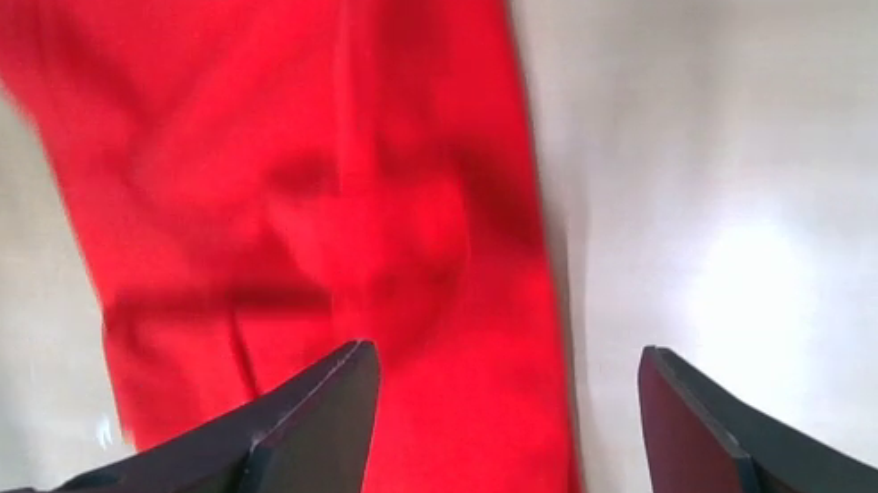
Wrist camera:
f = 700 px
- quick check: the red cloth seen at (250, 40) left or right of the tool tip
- left
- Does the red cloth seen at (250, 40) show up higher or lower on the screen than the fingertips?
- higher
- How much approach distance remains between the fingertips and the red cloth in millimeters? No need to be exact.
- 164 mm
